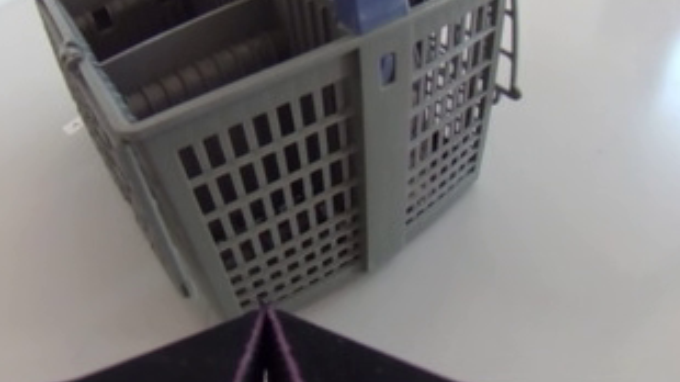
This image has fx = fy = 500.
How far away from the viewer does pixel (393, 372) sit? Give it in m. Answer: 0.068 m
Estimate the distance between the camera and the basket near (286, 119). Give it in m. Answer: 0.145 m
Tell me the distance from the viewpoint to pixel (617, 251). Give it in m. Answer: 0.214 m
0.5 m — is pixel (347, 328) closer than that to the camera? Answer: yep
